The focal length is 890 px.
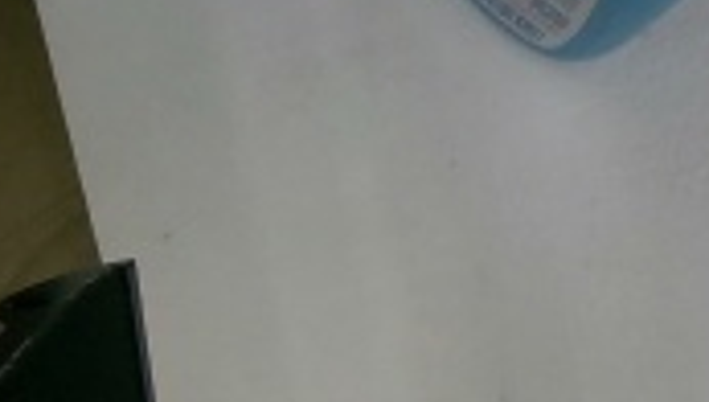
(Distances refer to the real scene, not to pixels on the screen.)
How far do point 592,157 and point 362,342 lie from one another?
85 millimetres

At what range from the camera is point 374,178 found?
10.18 inches

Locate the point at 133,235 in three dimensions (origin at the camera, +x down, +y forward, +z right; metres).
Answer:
(0.010, 0.262, -0.061)

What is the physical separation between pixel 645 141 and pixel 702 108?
2.0 cm

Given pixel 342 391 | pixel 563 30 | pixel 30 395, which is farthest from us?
pixel 342 391

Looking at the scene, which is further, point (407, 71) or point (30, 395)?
point (407, 71)

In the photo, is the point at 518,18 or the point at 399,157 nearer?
the point at 518,18

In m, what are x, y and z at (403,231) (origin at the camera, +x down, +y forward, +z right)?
(0.009, 0.258, 0.015)

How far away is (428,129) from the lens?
0.258m

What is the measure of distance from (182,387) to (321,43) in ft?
0.347

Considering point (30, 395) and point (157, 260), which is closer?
point (30, 395)

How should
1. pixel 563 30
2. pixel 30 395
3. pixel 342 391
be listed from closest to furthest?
pixel 30 395
pixel 563 30
pixel 342 391

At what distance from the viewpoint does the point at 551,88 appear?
0.839 ft

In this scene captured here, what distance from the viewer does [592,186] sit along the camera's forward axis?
25.4cm

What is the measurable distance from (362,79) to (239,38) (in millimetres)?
37

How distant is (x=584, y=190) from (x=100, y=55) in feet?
0.469

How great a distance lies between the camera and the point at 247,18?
262 mm

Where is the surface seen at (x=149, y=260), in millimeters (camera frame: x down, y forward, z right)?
(17, 262, -57)

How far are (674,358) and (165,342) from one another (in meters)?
0.147

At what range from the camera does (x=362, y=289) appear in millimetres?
258

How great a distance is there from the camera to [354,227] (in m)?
0.258

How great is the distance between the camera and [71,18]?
26.5 cm

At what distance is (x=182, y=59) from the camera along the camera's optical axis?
0.862ft
